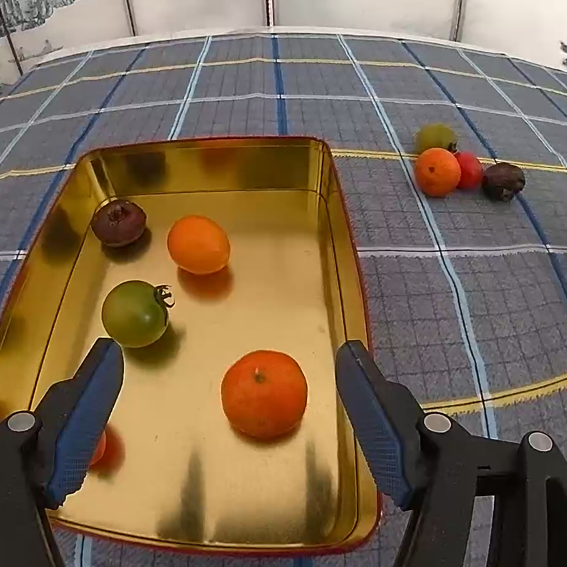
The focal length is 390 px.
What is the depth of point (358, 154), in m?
0.311
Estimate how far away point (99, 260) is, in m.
0.257
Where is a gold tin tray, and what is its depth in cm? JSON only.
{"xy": [178, 482], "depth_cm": 15.9}
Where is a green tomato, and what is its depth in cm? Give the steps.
Position in the image: (133, 315)
Edges: (129, 347), (141, 280)
Apparent size = √((141 − 129)² + (347 − 280)²) = 68 px
Real size ≈ 3.6 cm
Depth = focal length × real size ÷ apparent size = 390 × 3.6 ÷ 68 = 20.6 cm
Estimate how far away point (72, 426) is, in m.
0.072
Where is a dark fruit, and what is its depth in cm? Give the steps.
Position in the image: (119, 222)
Edges: (97, 238), (140, 208)
Apparent size = √((140 − 97)² + (238 − 208)²) = 52 px
Real size ≈ 3.5 cm
Depth = focal length × real size ÷ apparent size = 390 × 3.5 ÷ 52 = 26.2 cm
